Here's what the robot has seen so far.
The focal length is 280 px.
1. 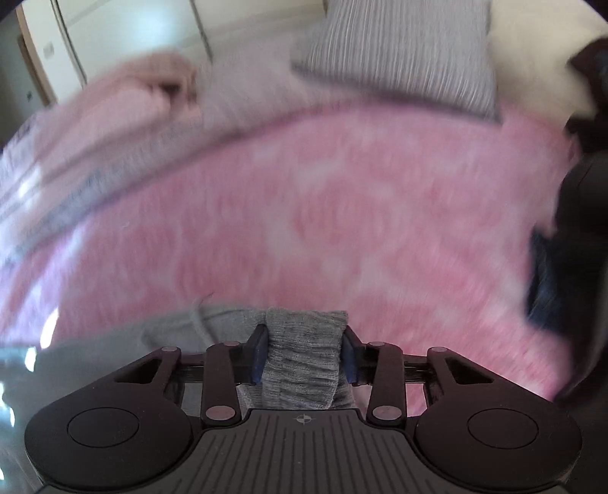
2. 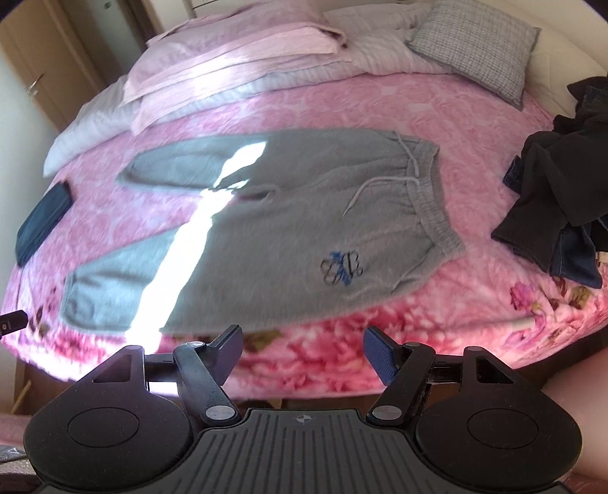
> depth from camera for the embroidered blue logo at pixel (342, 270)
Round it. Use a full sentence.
From where the picture was taken, the embroidered blue logo at pixel (342, 270) is about 43 cm away.
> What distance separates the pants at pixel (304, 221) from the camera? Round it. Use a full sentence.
In camera coordinates, the pants at pixel (304, 221) have a depth of 49 cm.
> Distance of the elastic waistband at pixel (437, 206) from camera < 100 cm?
Yes
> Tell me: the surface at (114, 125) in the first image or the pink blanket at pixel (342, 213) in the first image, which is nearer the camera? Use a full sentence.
Of the surface at (114, 125) in the first image and the pink blanket at pixel (342, 213) in the first image, the lower depth value goes to the pink blanket at pixel (342, 213) in the first image.
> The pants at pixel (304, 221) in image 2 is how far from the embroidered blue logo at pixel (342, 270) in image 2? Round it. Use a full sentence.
Going straight from the embroidered blue logo at pixel (342, 270) in image 2 to the pants at pixel (304, 221) in image 2 covers 12 cm.
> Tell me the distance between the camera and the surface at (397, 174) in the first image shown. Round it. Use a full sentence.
The surface at (397, 174) in the first image shown has a depth from the camera of 35 cm.
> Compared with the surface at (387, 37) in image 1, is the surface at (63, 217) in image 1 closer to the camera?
No
